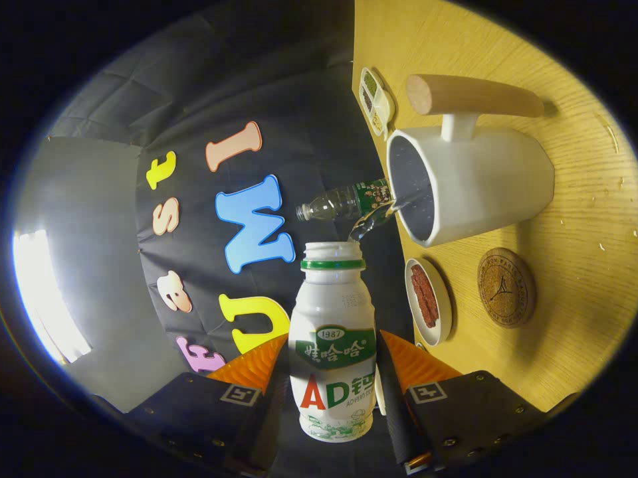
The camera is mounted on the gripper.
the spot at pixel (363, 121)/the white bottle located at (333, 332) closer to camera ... The white bottle located at (333, 332)
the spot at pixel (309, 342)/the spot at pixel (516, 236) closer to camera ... The spot at pixel (309, 342)
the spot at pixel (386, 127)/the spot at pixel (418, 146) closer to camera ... The spot at pixel (418, 146)
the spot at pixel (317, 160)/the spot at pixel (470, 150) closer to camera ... The spot at pixel (470, 150)
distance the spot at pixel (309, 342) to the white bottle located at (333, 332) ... 15 mm
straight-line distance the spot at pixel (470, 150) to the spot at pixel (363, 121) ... 769 mm
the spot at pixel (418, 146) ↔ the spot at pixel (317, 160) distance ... 697 mm
